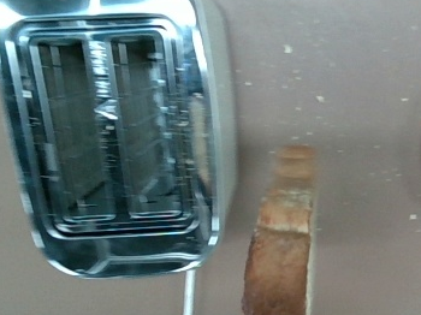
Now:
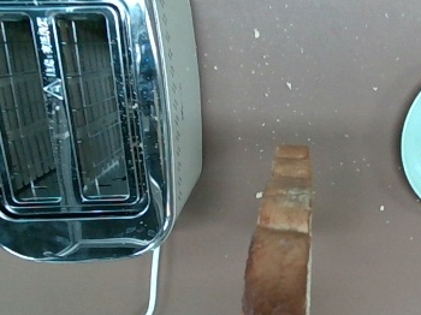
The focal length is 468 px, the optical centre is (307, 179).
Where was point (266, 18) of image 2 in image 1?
[297, 34]
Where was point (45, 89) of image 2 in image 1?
[95, 110]
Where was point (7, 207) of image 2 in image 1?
[60, 225]
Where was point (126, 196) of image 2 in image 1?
[174, 212]
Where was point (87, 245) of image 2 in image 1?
[136, 261]
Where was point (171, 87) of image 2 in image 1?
[216, 104]
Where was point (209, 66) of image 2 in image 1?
[242, 82]
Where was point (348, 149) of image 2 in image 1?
[378, 160]
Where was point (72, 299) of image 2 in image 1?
out of view
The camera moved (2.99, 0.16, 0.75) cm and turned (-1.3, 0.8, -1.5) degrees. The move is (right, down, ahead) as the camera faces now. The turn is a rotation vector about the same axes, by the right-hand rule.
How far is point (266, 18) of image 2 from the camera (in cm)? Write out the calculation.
In image 1: (297, 34)
Lens distortion: small
With the camera's turn undone = (297, 34) rotated by (1.3, -0.8, 1.5) degrees = (294, 22)
Disparity in x = 294 − 266 = 28 px
Pixels from centre = 294 − 307 = -13 px
Depth = (focal length × move right − pixels from centre × move ahead) / disparity = (468 × 2.99 − (-13) × 0.75) / 28 = (1399.32 − (-9.75)) / 28 = 1409.07 / 28 = 50.3 cm
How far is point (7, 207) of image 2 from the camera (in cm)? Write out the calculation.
In image 1: (60, 225)
Lens distortion: small
With the camera's turn undone = (60, 225) rotated by (1.3, -0.8, 1.5) degrees = (51, 208)
Disparity in x = 51 − 7 = 44 px
Pixels from centre = 51 − 307 = -256 px
Depth = (focal length × move right − pixels from centre × move ahead) / disparity = (468 × 2.99 − (-256) × 0.75) / 44 = (1399.32 − (-192)) / 44 = 1591.32 / 44 = 36.2 cm
